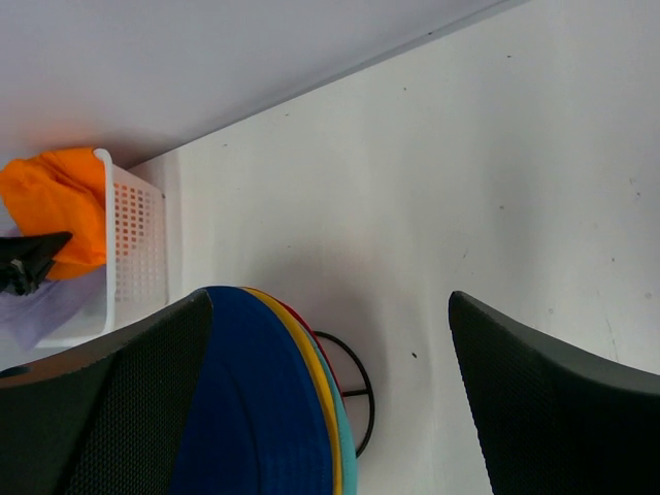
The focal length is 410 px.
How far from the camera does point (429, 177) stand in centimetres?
38.3

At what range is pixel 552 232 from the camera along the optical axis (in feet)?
1.049

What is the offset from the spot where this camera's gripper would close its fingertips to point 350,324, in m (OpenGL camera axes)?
(0.017, -0.061, -0.274)

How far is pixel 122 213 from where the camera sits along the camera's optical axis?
1.781 ft

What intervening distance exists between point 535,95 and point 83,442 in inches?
14.85

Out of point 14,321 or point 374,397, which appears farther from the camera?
point 14,321

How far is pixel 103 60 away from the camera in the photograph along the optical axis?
0.404 meters

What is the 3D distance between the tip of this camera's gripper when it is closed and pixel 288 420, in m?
0.145

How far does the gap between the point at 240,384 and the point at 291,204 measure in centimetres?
25.9

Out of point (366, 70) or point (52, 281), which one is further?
point (52, 281)

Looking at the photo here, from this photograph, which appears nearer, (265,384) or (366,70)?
(265,384)

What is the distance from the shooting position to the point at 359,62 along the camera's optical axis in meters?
0.437

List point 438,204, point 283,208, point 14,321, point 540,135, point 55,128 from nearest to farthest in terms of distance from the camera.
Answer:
point 540,135, point 438,204, point 283,208, point 55,128, point 14,321

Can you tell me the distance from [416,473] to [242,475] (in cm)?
19.5

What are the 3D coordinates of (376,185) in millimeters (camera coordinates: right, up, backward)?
(43, 67, -416)

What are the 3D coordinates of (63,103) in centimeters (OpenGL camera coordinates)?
(-32.6, 17.6, -48.0)

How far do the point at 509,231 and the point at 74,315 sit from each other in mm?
664

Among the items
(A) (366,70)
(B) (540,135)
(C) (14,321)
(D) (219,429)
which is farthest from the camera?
(C) (14,321)

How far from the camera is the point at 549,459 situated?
8.1 cm

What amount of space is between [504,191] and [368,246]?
0.140 meters

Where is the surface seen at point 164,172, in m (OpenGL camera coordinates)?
(-0.270, 0.122, -0.637)

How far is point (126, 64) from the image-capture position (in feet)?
1.352

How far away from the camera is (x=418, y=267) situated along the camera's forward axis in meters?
0.383

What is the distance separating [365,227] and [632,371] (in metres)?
0.346

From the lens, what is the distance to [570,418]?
0.074m

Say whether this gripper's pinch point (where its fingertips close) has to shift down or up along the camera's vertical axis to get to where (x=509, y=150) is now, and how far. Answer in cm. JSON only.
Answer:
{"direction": "up", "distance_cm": 10.2}

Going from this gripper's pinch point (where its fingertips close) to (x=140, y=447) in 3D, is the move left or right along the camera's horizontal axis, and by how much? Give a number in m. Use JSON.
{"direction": "left", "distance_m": 0.045}
